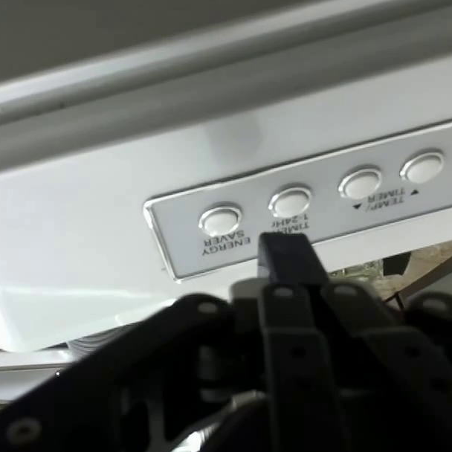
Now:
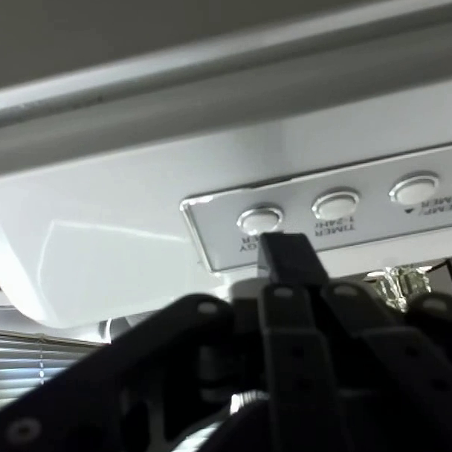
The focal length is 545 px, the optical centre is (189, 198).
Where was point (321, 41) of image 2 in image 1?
[267, 42]
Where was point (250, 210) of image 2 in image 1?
[211, 209]
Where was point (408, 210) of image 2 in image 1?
[356, 205]
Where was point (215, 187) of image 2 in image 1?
[177, 187]
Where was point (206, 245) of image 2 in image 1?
[169, 250]
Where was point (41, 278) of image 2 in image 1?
[4, 294]
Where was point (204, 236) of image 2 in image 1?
[166, 240]
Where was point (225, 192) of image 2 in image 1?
[186, 191]
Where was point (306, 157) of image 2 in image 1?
[260, 154]
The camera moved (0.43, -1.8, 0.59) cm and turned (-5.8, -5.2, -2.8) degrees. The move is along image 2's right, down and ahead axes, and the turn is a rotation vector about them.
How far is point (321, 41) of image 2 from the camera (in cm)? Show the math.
Match in image 1: (267, 42)
Lens distortion: small
Corrected for the turn = (267, 42) rotated by (5.8, 5.2, 2.8) degrees = (331, -18)
Shift in y = -18 - 41 = -59 px
Pixels from centre = -18 - 198 = -216 px
Depth = (focal length * move down - pixels from centre * move ahead) / shift = (545 * (-1.8) - (-216) * 0.59) / (-59) = (-981 - (-127.44)) / (-59) = -853.56 / (-59) = 14.5 cm
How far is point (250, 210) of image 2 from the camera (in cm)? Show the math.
Match in image 1: (211, 209)
Lens distortion: small
Corrected for the turn = (211, 209) rotated by (5.8, 5.2, 2.8) degrees = (262, 156)
Shift in y = 156 - 210 = -54 px
Pixels from centre = 156 - 198 = -42 px
Depth = (focal length * move down - pixels from centre * move ahead) / shift = (545 * (-1.8) - (-42) * 0.59) / (-54) = (-981 - (-24.78)) / (-54) = -956.22 / (-54) = 17.7 cm
